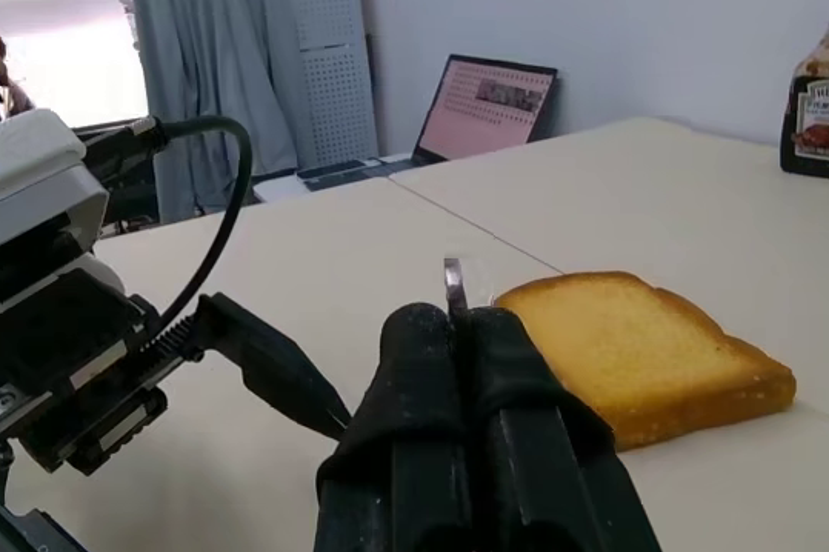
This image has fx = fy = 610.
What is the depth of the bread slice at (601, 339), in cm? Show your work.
Actual span ~ 13.4 cm
Endpoints: (522, 286), (727, 424)
Span in the image = sqrt((727 - 522)**2 + (424 - 286)**2) = 247 px
Depth = focal length * actual span / span in the image = 610 * 13.4 / 247 = 33.1 cm
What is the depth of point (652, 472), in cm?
25.8
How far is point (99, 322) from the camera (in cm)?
17.8
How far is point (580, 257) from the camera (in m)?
0.45
